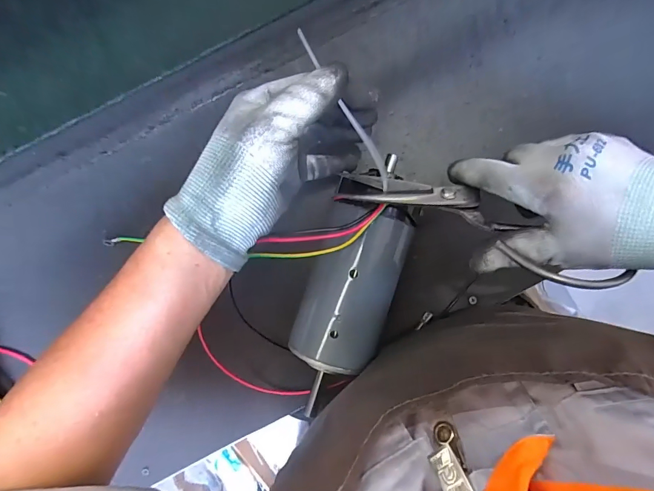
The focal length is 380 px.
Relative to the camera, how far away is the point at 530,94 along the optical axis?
0.361 metres

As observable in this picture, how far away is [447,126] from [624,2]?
0.683 feet

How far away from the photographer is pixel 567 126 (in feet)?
1.168

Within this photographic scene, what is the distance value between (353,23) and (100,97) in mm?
255

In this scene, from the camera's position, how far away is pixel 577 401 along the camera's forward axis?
0.556 ft

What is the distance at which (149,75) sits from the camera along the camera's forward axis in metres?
0.384

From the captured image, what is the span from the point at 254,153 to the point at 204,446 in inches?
12.10

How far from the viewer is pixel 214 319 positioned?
367mm

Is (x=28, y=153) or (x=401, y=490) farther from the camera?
(x=28, y=153)

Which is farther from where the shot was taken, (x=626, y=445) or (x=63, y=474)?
(x=63, y=474)

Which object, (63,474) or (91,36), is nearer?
(63,474)

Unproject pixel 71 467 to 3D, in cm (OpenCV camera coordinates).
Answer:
(-14.2, 12.4, 22.3)

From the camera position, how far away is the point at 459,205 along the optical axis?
26.8 cm

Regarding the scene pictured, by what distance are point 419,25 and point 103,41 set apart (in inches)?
12.12

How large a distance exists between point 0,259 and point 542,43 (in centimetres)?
56.9

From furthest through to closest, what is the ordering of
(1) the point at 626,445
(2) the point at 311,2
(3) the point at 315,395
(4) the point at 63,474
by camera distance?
(2) the point at 311,2, (3) the point at 315,395, (4) the point at 63,474, (1) the point at 626,445

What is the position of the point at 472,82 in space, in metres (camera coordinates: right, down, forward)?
(0.141, -0.158, 0.363)

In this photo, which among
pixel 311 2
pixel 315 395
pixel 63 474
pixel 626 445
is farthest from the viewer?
pixel 311 2

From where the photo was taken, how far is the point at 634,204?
0.676ft

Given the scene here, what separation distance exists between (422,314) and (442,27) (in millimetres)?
280

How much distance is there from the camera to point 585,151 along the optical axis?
0.221 meters

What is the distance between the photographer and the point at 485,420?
0.186m

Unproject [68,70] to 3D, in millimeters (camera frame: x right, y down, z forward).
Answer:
(-247, -168, 383)
